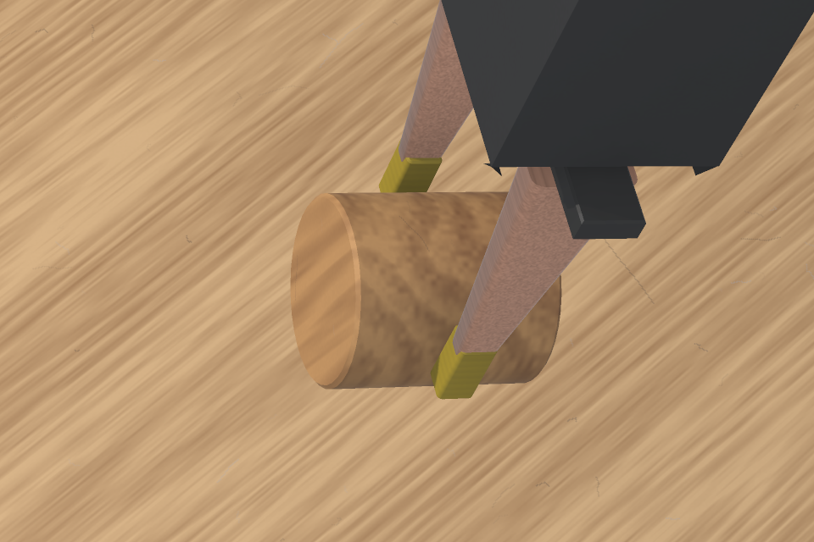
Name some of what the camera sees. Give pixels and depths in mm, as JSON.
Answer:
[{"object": "cylinder", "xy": [400, 288], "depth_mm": 679}]

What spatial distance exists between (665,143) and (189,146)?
1.114 ft

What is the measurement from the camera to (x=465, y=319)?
0.668 m

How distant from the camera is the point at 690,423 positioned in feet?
2.917

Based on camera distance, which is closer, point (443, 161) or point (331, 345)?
point (331, 345)

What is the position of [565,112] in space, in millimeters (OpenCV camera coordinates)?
(30, -30, 596)

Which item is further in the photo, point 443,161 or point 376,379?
point 443,161

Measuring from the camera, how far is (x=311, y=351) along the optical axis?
702 millimetres

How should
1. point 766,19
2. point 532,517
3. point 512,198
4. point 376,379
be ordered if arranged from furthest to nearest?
point 532,517
point 376,379
point 512,198
point 766,19

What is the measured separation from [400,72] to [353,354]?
280 mm

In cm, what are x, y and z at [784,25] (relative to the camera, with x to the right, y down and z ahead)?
(7.1, -4.6, 58.9)

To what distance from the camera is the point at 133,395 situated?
0.887 m

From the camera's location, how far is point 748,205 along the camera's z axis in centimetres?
92.8

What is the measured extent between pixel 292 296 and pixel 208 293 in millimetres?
195

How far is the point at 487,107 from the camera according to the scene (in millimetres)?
607

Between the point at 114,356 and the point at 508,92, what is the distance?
0.319m

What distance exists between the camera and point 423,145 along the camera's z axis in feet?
2.290

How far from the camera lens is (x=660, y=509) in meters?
0.874
